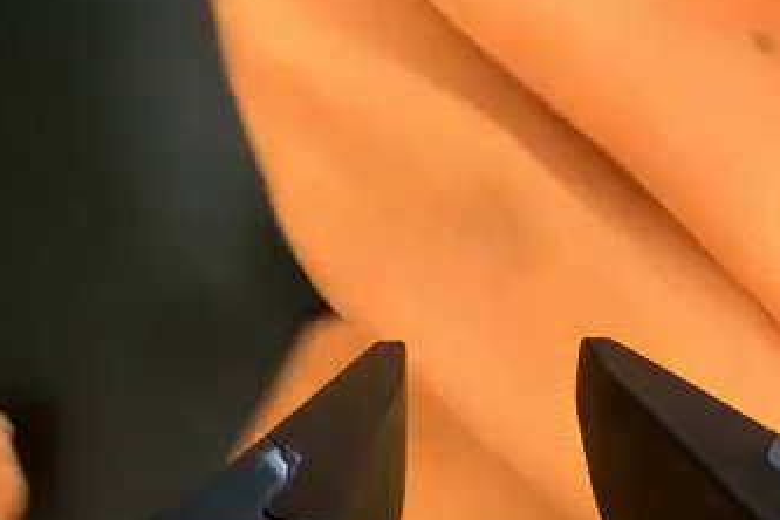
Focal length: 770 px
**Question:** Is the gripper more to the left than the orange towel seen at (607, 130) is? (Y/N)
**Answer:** Y.

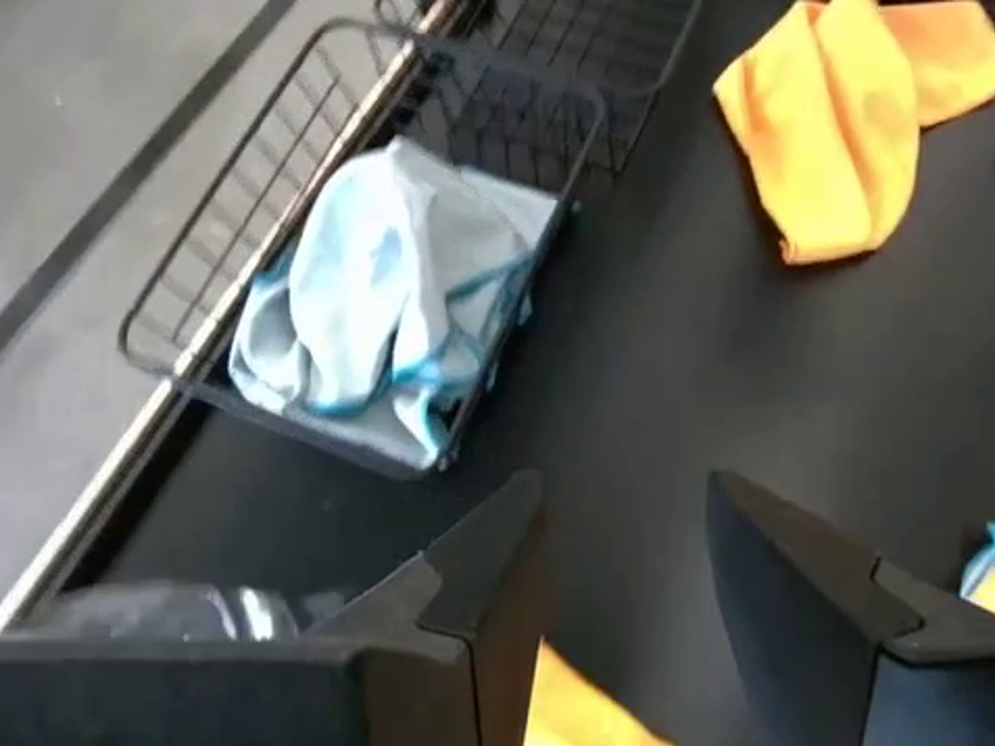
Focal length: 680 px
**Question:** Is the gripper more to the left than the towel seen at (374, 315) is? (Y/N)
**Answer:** N.

